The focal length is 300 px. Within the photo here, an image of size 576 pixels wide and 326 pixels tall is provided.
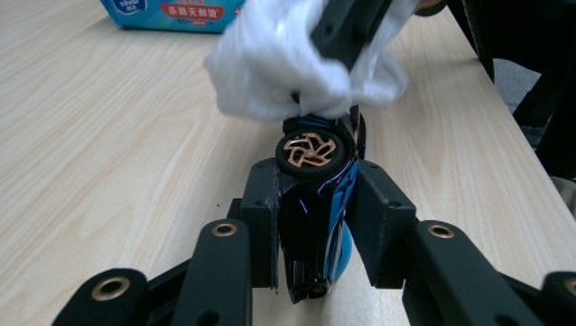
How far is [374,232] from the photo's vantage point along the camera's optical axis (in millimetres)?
74

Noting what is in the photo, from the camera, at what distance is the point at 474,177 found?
0.574 feet

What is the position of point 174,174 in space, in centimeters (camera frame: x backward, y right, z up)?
(-17.4, -6.7, -0.7)

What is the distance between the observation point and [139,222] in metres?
0.151

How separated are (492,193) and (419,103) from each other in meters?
0.088

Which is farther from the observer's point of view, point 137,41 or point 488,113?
point 137,41

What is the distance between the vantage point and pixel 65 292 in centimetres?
12.6

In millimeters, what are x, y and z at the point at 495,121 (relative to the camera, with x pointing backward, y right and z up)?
(-213, 150, 30)

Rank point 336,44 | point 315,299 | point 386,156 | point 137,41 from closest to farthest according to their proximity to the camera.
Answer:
point 336,44 < point 315,299 < point 386,156 < point 137,41

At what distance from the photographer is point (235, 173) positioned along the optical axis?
0.175m

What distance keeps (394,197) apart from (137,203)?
0.457ft

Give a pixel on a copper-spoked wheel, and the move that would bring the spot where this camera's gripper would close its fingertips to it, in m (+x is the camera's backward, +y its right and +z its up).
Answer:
(311, 150), offset (0.032, -0.003, 0.011)

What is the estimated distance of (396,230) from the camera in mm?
69

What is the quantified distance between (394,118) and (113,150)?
7.54 inches

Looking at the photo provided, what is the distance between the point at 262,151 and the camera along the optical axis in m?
0.188

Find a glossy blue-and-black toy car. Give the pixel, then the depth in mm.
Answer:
(315, 224), 81 mm

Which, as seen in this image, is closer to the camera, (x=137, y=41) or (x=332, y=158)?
(x=332, y=158)

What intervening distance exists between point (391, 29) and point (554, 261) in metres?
0.135

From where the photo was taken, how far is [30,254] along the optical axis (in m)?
0.138
